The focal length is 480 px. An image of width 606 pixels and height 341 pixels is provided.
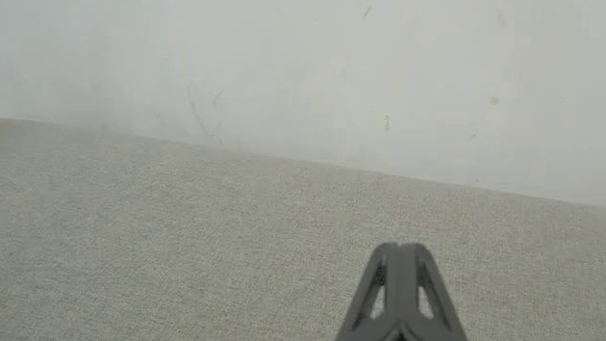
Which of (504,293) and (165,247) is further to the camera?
(165,247)

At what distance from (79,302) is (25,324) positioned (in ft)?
0.093

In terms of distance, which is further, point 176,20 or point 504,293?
point 176,20

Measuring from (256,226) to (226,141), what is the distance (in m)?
0.338

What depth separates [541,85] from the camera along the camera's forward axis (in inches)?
19.22

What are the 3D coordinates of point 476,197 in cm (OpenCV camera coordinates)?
(15.6, 2.5, 41.1)

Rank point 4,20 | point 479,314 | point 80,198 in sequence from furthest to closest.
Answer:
point 4,20
point 80,198
point 479,314

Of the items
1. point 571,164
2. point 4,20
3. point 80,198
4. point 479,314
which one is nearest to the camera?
point 479,314

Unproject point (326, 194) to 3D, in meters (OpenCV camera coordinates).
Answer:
(0.021, 0.021, 0.421)

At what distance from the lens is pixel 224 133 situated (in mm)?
687

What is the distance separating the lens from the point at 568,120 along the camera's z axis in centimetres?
49.4

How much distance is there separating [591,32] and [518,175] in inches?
7.33

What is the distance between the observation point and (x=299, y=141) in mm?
648

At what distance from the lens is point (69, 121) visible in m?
0.784

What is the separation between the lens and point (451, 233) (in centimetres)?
35.7

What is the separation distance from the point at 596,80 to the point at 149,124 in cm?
58.8

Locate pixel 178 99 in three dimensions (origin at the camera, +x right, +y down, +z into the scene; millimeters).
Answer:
(-162, -93, 687)

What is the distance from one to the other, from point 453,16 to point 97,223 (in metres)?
0.383

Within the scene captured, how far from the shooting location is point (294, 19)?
563 mm

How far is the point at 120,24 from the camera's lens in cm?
65.7

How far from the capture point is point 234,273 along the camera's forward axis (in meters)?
0.326

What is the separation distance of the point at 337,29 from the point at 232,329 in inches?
14.76

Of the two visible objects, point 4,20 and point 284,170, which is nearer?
point 284,170
